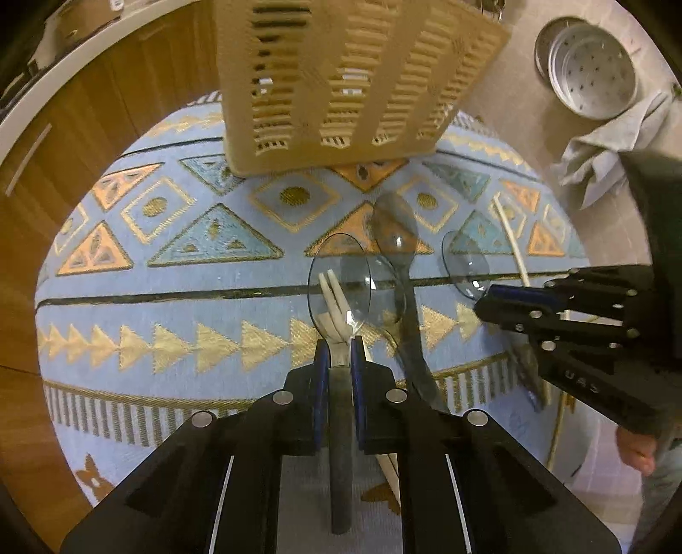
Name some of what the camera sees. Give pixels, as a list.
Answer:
- clear plastic spoon (339, 279)

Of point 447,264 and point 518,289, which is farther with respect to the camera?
point 447,264

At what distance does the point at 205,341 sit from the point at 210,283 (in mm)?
34

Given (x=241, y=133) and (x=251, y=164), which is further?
(x=251, y=164)

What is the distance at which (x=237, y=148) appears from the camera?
14.5 centimetres

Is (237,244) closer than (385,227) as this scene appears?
Yes

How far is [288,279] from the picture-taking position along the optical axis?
15.0cm

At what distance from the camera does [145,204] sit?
0.473ft

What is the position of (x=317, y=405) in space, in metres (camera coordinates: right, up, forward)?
(-0.008, -0.040, 0.079)

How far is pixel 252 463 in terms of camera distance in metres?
0.052

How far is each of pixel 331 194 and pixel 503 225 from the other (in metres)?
0.162

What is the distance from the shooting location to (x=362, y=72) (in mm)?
112

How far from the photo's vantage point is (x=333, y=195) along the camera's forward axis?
0.176 m

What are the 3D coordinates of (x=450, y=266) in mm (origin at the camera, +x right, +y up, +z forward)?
(79, 11, 178)

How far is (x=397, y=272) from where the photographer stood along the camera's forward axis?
0.166 meters

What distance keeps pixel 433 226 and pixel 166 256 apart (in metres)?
0.188

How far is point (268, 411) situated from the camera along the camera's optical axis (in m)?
0.072

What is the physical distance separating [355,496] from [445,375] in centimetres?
9.4
